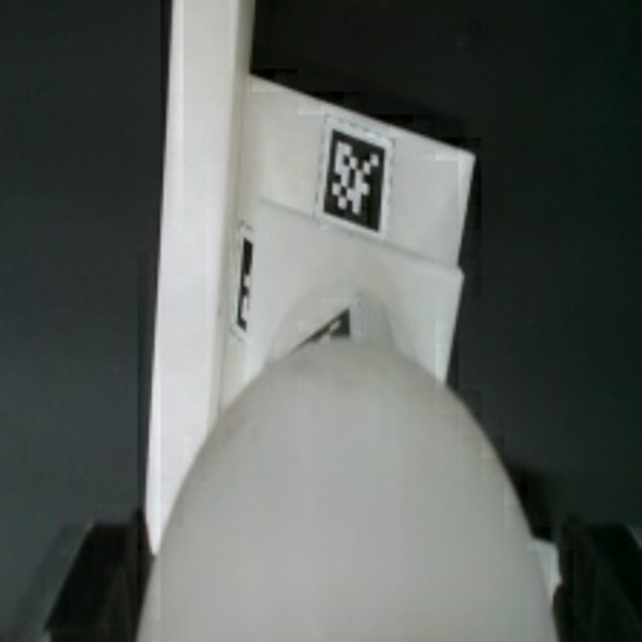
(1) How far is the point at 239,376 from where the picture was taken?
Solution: It's 176 millimeters away.
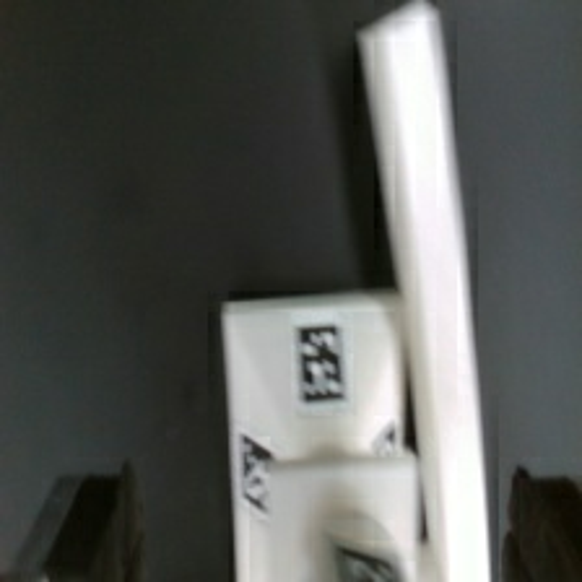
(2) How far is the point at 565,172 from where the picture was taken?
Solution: It's 201 millimeters away.
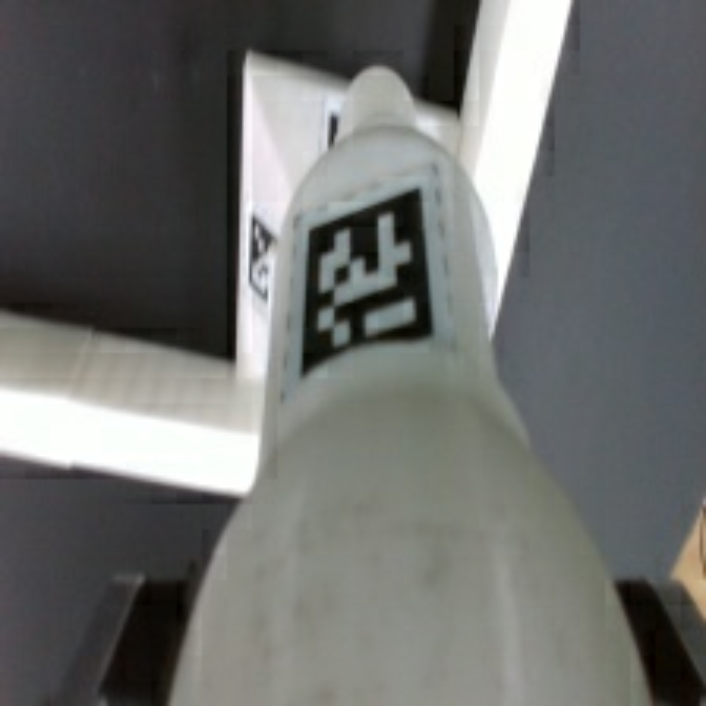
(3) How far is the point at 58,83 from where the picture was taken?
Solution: It's 194 millimeters away.
